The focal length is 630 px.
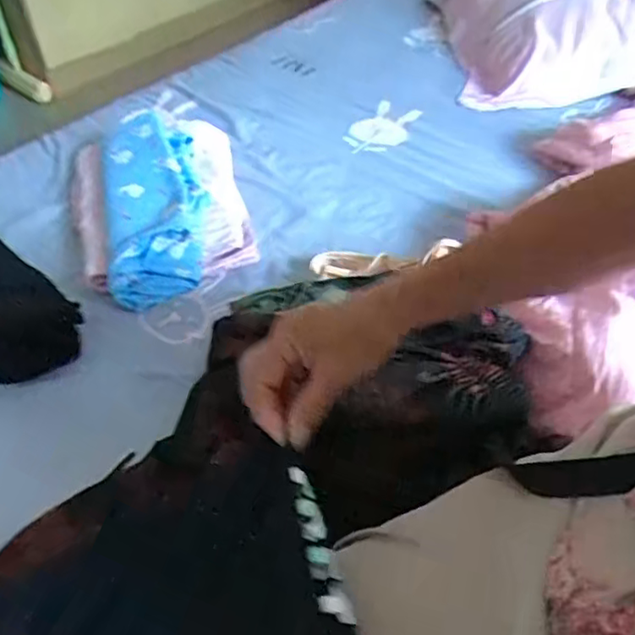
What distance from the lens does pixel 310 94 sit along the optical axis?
3.301 feet

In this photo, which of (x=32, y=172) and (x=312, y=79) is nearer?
(x=32, y=172)

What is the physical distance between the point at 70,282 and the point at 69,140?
0.964ft

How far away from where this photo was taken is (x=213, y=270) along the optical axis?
747 mm

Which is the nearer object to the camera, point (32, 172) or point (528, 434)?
point (528, 434)

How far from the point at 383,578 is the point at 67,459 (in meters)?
0.34

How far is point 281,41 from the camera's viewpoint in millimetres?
1150

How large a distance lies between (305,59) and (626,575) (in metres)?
1.07

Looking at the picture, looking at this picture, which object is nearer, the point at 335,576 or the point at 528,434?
the point at 335,576

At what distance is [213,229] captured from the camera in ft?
2.48

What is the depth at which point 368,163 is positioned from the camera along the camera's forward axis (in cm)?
88.2

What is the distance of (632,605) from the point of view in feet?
1.08

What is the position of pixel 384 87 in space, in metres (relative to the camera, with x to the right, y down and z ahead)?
(0.122, -0.419, 1.151)

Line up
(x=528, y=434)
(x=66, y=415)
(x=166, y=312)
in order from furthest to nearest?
(x=166, y=312) > (x=66, y=415) > (x=528, y=434)

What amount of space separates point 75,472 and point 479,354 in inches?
15.36

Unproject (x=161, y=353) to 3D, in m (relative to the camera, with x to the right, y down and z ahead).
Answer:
(-0.165, 0.038, 0.670)

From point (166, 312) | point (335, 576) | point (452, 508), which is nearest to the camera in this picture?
point (335, 576)

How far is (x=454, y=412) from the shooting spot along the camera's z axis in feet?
1.81

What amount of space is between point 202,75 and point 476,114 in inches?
17.16

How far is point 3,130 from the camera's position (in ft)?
5.56

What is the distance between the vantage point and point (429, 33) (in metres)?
1.09

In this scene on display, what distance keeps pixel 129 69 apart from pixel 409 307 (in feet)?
4.64

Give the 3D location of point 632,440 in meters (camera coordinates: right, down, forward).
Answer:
(0.211, 0.082, 0.422)
